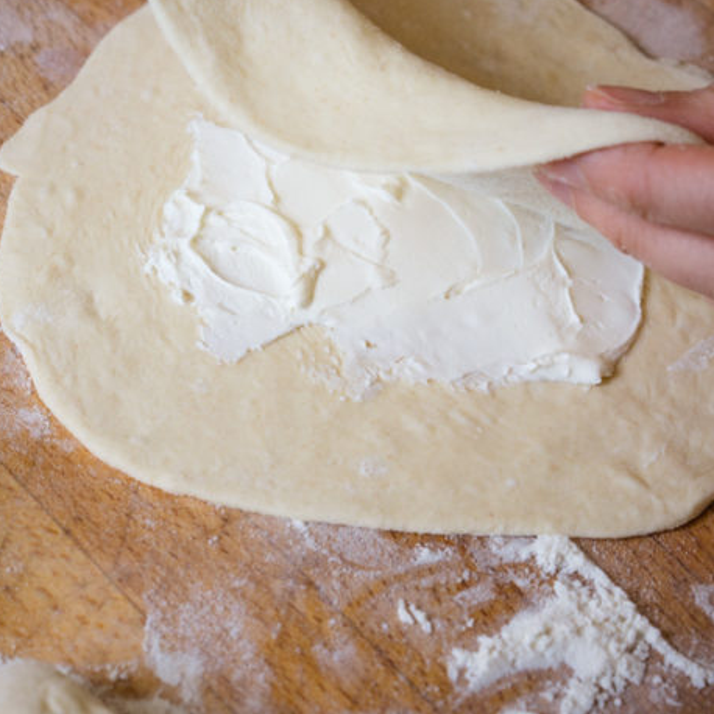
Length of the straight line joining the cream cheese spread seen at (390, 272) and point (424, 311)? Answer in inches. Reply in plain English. Straight-line distance, the cream cheese spread seen at (390, 272) to point (424, 311): 0.6in.
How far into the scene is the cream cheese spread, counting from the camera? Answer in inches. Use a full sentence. The distance from the camera to the cream cheese spread is 18.6in.
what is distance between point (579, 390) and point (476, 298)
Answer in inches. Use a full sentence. As the crow flies, point (579, 390) to point (476, 298) is 1.5in.
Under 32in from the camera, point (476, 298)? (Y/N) Y.
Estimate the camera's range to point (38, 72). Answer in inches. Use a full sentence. The depth at point (38, 72) is 20.9in.
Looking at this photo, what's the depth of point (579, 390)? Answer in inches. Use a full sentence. The depth at point (579, 390) is 18.7in.
